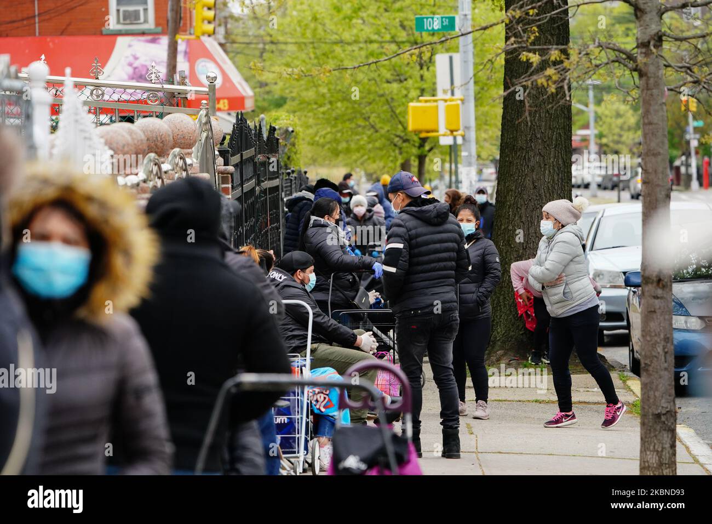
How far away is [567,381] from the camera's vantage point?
16.8 metres

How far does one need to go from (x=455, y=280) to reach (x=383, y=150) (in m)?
47.7

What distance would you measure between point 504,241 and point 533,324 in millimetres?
1234

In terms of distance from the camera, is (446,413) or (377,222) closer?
(446,413)

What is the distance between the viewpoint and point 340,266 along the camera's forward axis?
1692cm

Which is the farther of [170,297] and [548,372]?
[548,372]

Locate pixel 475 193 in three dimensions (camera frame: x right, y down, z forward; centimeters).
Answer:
(183, -105, 3022)

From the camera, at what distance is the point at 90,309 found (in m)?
5.30

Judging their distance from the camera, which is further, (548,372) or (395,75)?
(395,75)

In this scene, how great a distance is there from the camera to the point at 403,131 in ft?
199

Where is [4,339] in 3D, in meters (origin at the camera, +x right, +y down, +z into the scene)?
(-0.87, 0.19, 4.88)

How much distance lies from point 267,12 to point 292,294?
9.19 meters

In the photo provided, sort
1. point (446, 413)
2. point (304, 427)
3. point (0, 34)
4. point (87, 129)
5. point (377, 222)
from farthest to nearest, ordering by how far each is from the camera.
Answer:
1. point (0, 34)
2. point (377, 222)
3. point (446, 413)
4. point (304, 427)
5. point (87, 129)

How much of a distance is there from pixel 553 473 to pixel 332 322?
6.49 feet

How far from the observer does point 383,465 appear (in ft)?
23.4

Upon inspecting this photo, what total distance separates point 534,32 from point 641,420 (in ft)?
16.8

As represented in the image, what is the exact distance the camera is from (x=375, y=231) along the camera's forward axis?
29906 millimetres

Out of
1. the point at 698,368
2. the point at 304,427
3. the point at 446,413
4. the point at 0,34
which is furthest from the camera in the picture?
the point at 0,34

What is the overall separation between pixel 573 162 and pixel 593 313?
7980 millimetres

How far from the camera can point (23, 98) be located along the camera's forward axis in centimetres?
1170

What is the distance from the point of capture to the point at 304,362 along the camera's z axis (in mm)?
13344

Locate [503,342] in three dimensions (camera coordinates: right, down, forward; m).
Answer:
(1.71, 0.94, 22.92)

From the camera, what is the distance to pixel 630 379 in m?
21.3
